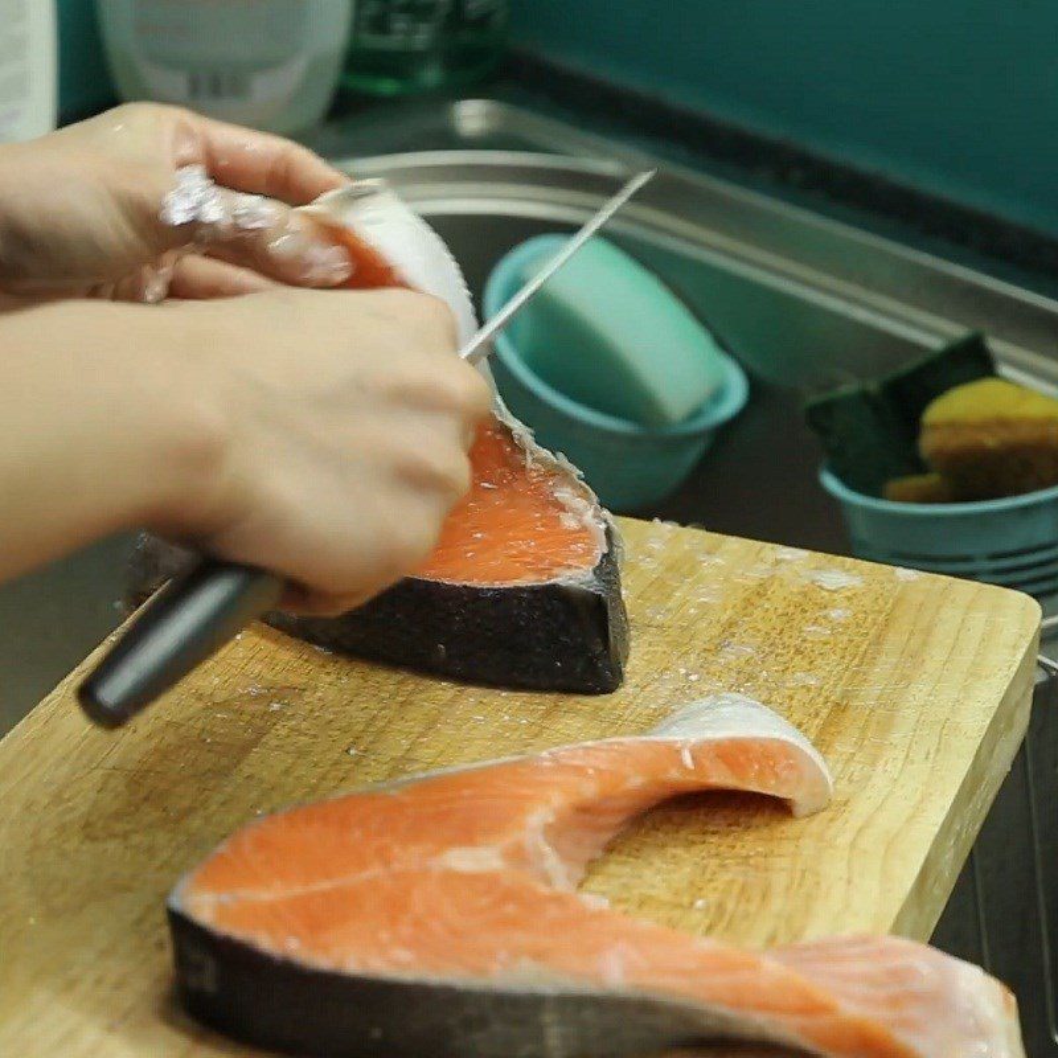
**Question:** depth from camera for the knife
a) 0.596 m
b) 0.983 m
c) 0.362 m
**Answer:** a)

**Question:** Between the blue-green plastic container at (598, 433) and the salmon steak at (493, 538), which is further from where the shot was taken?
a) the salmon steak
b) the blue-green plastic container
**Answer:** b)

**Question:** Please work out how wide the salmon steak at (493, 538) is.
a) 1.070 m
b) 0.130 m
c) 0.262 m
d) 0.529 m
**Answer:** b)

